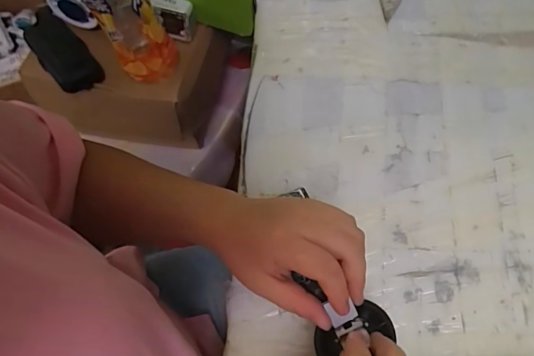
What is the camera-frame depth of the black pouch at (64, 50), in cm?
49.7
